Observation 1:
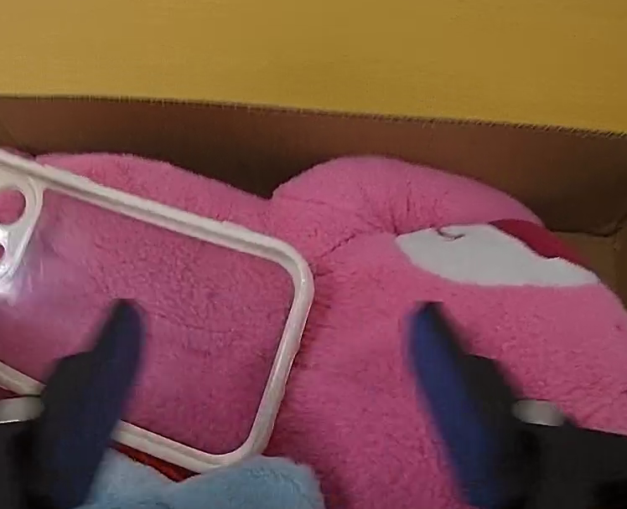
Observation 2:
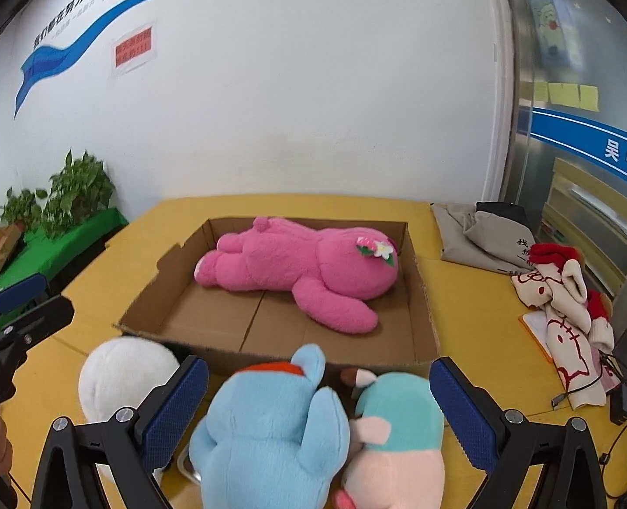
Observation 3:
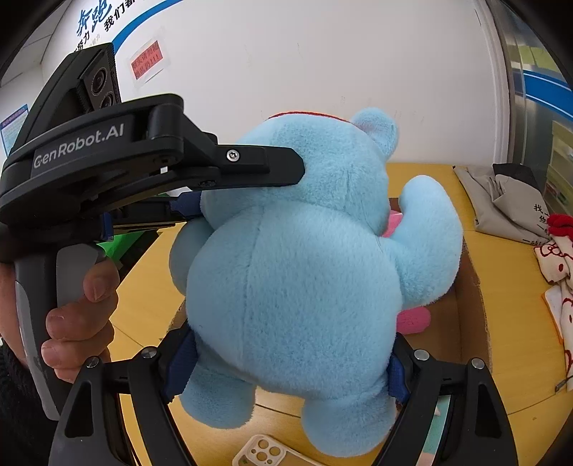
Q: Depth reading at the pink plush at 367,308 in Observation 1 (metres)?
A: 0.155 m
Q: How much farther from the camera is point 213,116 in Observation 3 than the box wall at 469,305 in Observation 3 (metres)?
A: 0.530 m
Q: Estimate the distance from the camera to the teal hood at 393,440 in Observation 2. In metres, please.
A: 0.176 m
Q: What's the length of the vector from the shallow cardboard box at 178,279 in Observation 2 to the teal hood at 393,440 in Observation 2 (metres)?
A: 0.455 m
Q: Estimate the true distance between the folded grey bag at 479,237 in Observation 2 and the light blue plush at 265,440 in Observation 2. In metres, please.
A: 0.606 m
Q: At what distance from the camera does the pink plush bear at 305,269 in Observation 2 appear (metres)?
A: 0.421 m
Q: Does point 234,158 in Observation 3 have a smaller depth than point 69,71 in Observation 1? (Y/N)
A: Y
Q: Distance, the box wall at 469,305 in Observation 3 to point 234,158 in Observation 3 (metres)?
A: 0.327 m
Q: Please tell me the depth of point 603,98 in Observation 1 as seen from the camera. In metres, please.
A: 0.319 m
